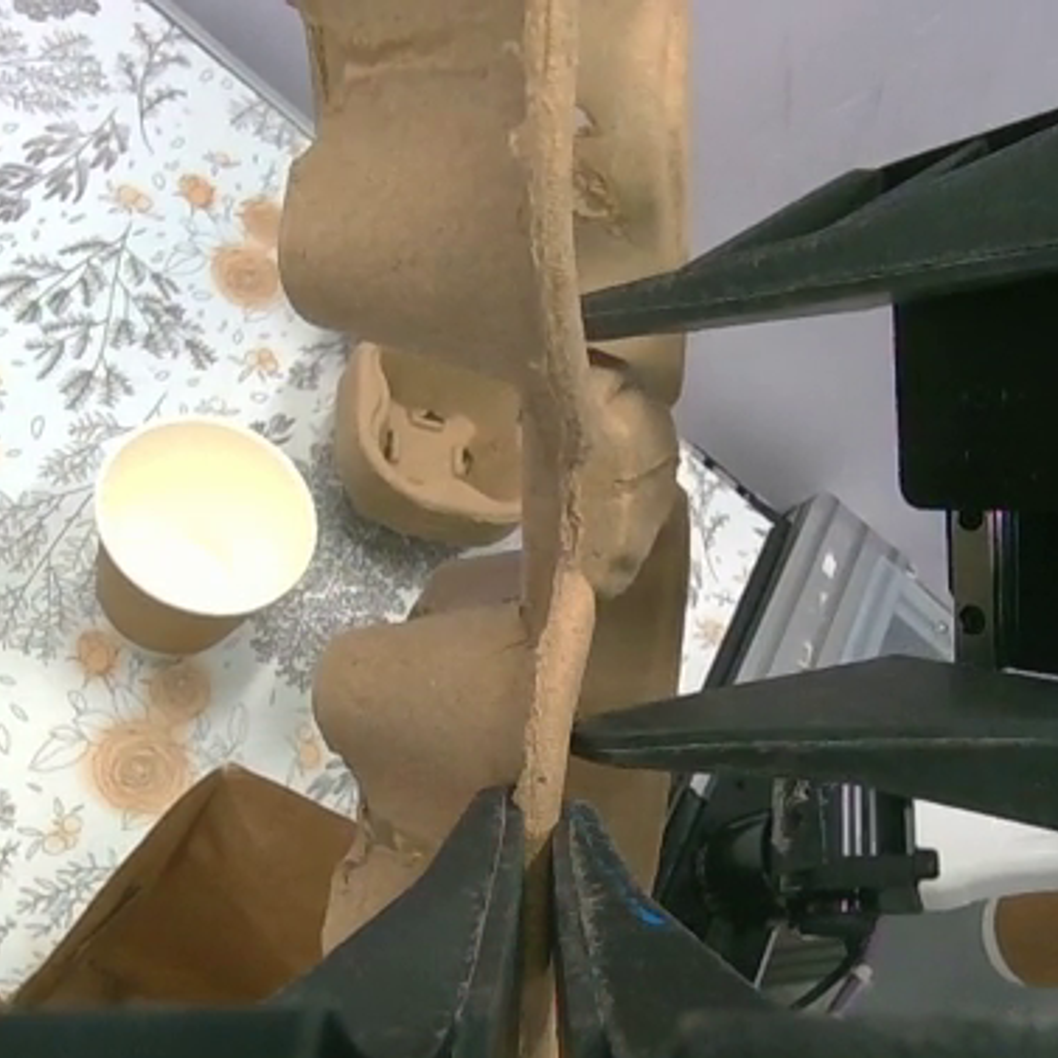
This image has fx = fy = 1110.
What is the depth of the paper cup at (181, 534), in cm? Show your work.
Actual size ≈ 8.5 cm
Opposite edges: (100, 537), (316, 530)
Apparent size = sqrt((316 - 100)^2 + (537 - 530)^2) = 216 px
Depth = focal length * actual size / apparent size = 1110 * 8.5 / 216 = 43.7 cm
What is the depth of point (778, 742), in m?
0.164
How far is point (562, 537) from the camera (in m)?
0.140
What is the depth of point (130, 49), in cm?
60.4
